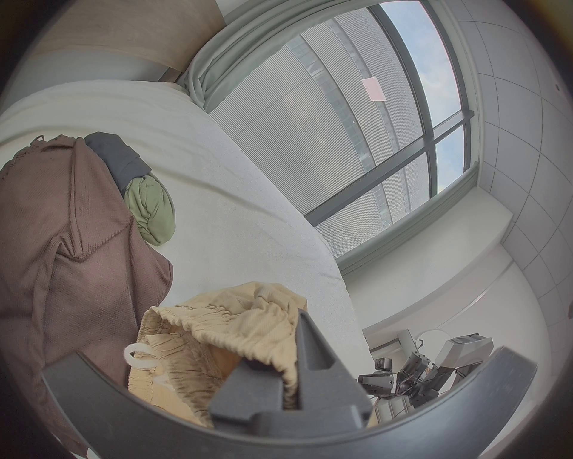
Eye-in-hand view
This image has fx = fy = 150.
range to pixel (398, 267) ... 172.0 centimeters.
pixel (231, 279) or pixel (198, 280) in front ... Pixel (198, 280).
farther from camera (pixel (220, 267) vs pixel (418, 253)) ... Pixel (418, 253).
